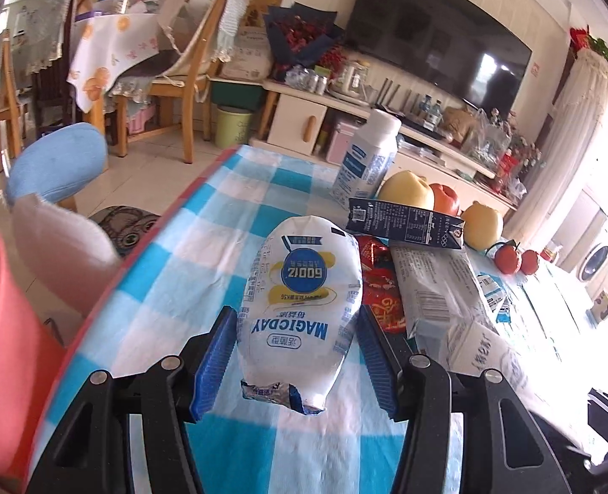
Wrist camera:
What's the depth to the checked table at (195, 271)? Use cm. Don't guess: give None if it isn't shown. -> 19.9
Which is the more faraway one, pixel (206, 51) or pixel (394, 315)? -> pixel (206, 51)
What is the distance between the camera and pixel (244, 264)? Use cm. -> 22.1
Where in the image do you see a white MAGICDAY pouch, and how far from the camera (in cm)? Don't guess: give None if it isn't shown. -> (302, 300), 11.0 cm
